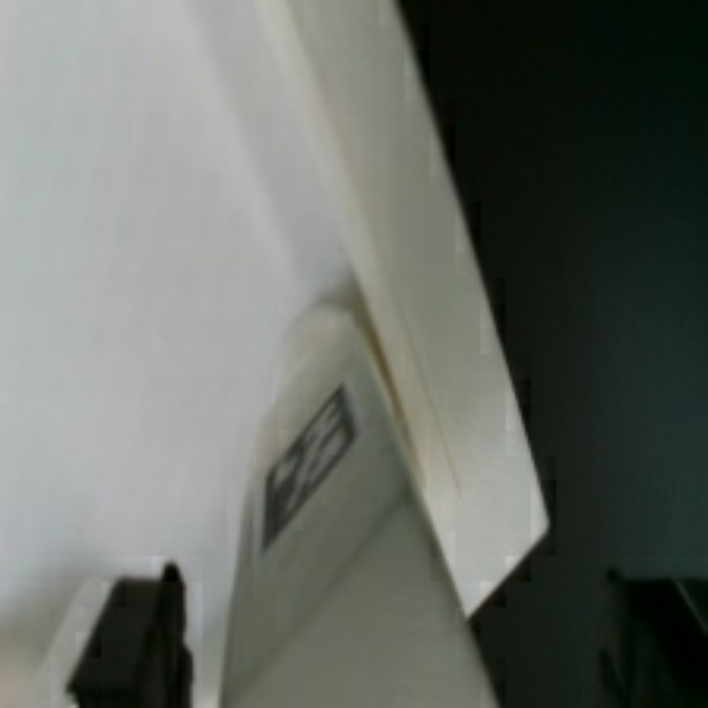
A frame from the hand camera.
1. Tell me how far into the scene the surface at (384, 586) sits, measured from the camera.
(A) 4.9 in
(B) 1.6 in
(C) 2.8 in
(C) 2.8 in
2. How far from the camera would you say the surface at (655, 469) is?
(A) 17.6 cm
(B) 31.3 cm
(A) 17.6 cm
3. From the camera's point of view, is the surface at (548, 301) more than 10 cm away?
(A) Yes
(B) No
(A) Yes
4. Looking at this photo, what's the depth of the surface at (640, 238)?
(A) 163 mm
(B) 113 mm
(A) 163 mm
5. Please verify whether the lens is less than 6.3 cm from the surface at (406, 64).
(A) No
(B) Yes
(A) No
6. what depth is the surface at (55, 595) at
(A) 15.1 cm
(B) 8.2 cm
(A) 15.1 cm
